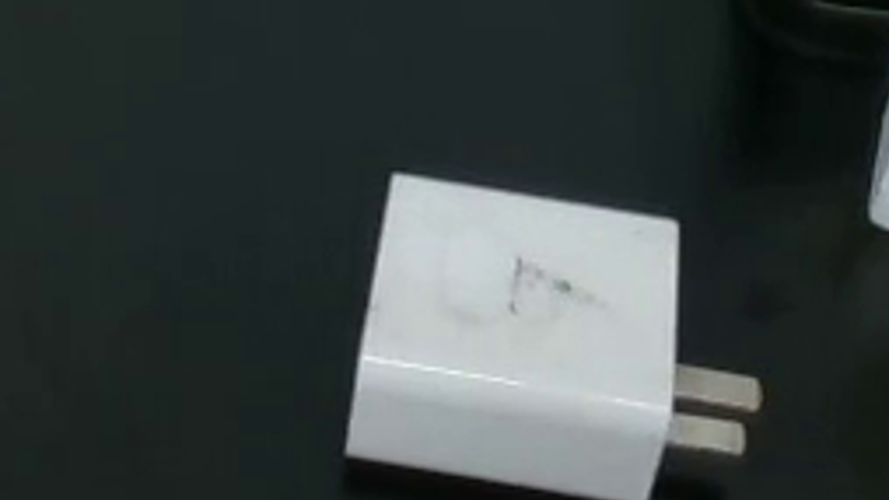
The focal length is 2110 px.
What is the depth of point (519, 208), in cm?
37.8
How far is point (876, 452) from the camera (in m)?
0.388
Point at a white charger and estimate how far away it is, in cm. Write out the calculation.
Location: (516, 333)
Opposite edges: (369, 314), (755, 381)
Apparent size = sqrt((755 - 369)**2 + (381 - 314)**2) = 392 px
True size ~ 7.0 cm
Distance from the camera = focal length * true size / apparent size = 2110 * 7.0 / 392 = 37.7 cm
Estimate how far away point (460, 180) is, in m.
0.430
